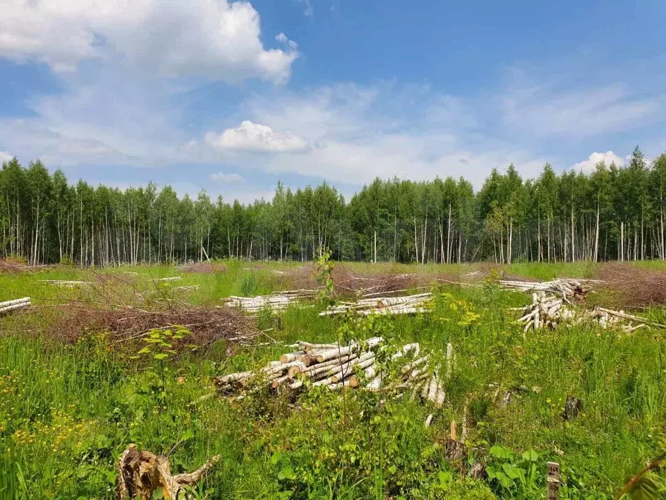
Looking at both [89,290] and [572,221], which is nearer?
[89,290]

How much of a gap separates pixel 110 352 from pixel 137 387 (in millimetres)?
1740

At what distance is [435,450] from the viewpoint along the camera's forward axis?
363cm

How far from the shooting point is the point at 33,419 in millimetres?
4680

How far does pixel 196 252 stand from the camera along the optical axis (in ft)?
203

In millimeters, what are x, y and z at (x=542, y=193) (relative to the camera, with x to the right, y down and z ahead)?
(25181, -6832, 45125)

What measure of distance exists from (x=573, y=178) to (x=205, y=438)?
52.6 metres

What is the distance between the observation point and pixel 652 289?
1052 cm

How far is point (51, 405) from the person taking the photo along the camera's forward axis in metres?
4.84

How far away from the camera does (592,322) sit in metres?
8.41

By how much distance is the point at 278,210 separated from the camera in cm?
5897

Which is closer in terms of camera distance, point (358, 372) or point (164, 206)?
point (358, 372)

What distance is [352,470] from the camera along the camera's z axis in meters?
3.41

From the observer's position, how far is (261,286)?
1430 centimetres

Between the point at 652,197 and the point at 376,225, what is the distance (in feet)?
103

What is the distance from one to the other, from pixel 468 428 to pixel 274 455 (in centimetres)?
224

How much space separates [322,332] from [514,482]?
5.61m

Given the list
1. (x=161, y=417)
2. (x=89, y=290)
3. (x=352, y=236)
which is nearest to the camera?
(x=161, y=417)

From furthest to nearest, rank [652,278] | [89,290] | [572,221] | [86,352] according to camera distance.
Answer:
[572,221]
[652,278]
[89,290]
[86,352]

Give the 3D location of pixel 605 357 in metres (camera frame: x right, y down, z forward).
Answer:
(4.51, 1.78, 6.23)

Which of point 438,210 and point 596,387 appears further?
point 438,210

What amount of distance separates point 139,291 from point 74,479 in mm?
5665

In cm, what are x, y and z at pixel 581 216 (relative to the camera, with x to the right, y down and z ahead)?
(3063, -414, 4641)
